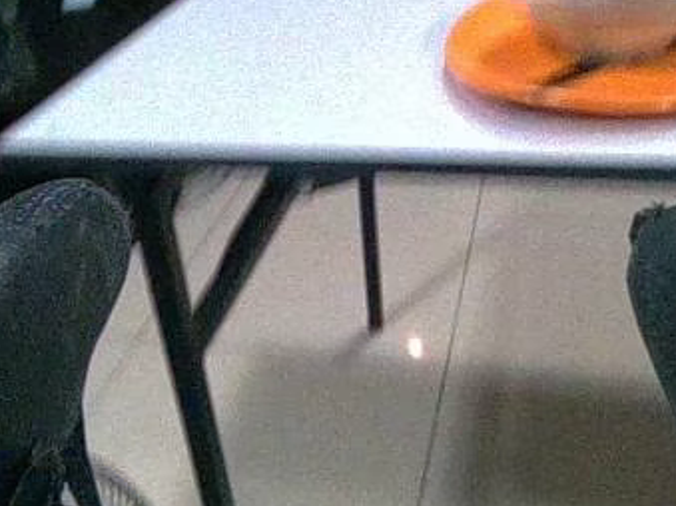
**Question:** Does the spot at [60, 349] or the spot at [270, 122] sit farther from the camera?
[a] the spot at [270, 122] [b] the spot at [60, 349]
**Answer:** a

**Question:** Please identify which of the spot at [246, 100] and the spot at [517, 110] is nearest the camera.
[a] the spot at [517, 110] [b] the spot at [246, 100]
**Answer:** a

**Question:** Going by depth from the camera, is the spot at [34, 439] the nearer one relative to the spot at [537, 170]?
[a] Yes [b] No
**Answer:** a

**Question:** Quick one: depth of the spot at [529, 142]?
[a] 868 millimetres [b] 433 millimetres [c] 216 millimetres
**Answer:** b

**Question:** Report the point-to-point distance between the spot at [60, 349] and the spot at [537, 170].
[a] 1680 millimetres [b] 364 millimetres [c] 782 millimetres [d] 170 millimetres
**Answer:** b

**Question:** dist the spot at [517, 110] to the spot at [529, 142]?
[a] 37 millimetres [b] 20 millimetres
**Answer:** a

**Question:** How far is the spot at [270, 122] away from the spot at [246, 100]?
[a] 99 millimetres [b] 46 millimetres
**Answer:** b

